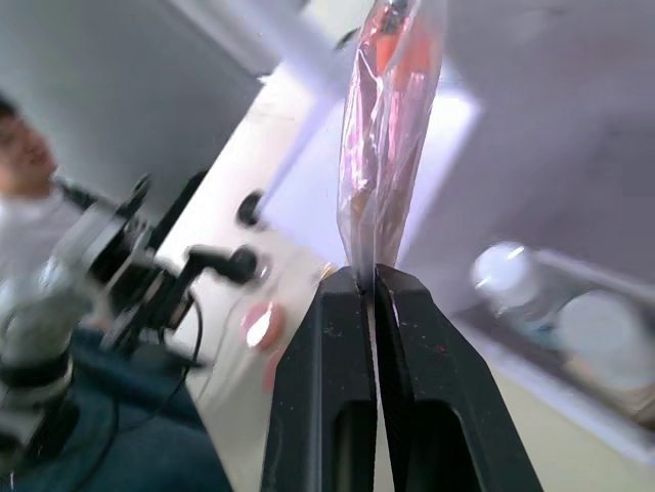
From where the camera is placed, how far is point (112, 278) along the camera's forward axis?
1.009 feet

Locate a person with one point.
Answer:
(26, 155)

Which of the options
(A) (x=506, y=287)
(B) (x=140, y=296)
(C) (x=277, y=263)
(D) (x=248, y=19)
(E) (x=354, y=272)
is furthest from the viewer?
(C) (x=277, y=263)

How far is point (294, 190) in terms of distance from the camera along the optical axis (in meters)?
0.30

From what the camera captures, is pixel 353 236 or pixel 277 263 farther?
pixel 277 263

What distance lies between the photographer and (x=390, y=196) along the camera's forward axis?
0.311ft

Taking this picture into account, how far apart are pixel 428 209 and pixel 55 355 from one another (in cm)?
36.1

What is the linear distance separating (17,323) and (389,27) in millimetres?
371

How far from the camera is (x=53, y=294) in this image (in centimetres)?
31.1

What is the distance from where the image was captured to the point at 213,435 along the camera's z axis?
43.2 centimetres

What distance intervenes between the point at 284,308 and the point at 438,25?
0.38 meters

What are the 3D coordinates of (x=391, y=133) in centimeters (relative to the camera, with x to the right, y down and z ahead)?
(1.5, -2.5, 9.5)

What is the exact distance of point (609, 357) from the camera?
0.13 m

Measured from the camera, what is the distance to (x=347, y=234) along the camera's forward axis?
9.7 cm

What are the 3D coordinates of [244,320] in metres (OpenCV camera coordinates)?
(-0.098, 0.092, 0.469)

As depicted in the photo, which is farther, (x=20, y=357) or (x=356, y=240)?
(x=20, y=357)

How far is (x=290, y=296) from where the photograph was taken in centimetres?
45.0

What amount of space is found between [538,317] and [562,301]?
0.041 ft
